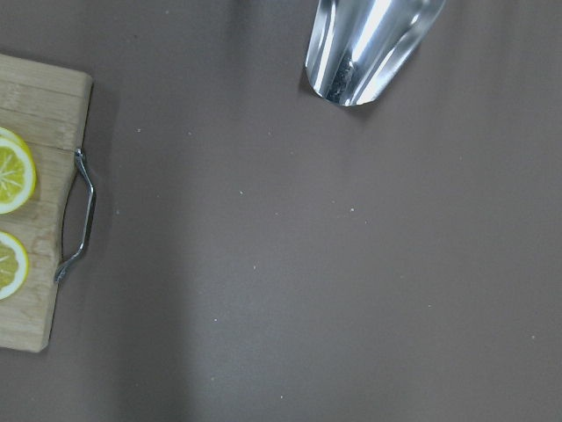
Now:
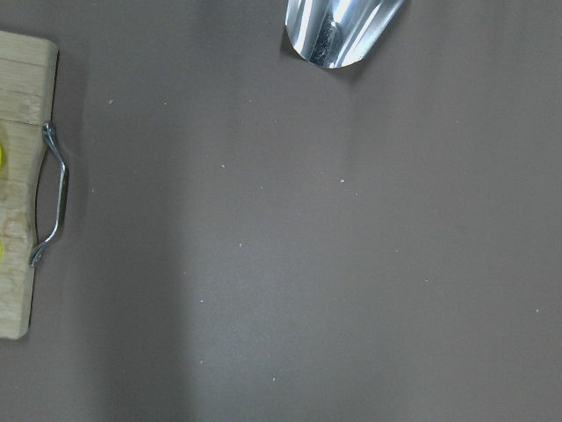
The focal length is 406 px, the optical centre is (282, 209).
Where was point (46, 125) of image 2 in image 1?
[78, 150]
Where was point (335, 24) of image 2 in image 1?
[352, 63]
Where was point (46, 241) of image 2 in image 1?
[71, 259]
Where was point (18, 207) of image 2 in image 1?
[47, 227]
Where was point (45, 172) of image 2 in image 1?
[73, 194]
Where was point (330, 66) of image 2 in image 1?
[346, 103]
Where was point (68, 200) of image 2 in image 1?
[93, 221]
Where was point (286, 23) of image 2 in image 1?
[306, 63]
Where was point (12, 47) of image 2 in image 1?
[51, 77]
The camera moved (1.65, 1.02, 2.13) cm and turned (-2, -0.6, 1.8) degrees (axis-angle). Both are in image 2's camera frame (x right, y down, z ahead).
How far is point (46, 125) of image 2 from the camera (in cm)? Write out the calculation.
Same point in image 1: (78, 150)
Lens distortion: small
Corrected for the turn = (78, 150) rotated by (2, 0.6, -1.8) degrees = (80, 142)
Parallax in x = 80 - 46 = 34 px
Pixels from centre = 80 - 282 = -202 px
Depth = (focal length · move right - pixels from centre · move ahead) / parallax = (406 · 1.65 - (-202) · 2.13) / 34 = (669.9 - (-430.26)) / 34 = 1100.16 / 34 = 32.4 cm
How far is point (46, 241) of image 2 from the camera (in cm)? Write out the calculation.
Same point in image 1: (71, 259)
Lens distortion: small
Corrected for the turn = (71, 259) rotated by (2, 0.6, -1.8) degrees = (79, 251)
Parallax in x = 79 - 46 = 33 px
Pixels from centre = 79 - 282 = -203 px
Depth = (focal length · move right - pixels from centre · move ahead) / parallax = (406 · 1.65 - (-203) · 2.13) / 33 = (669.9 - (-432.39)) / 33 = 1102.29 / 33 = 33.4 cm
